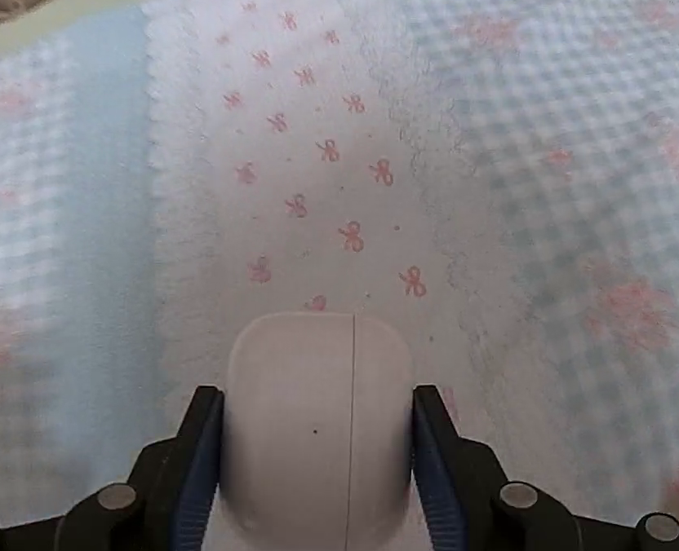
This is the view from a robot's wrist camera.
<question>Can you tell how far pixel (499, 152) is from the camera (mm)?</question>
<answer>266 millimetres or so.</answer>
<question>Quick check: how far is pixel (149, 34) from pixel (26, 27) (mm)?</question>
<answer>They're about 163 millimetres apart.</answer>
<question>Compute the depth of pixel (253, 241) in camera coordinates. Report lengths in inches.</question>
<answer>It's about 10 inches away.</answer>
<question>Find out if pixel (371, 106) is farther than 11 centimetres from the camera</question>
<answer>Yes</answer>
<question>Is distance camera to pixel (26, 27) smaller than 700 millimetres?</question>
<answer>Yes</answer>
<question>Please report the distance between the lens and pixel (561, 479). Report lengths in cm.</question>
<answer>20 centimetres, roughly.</answer>
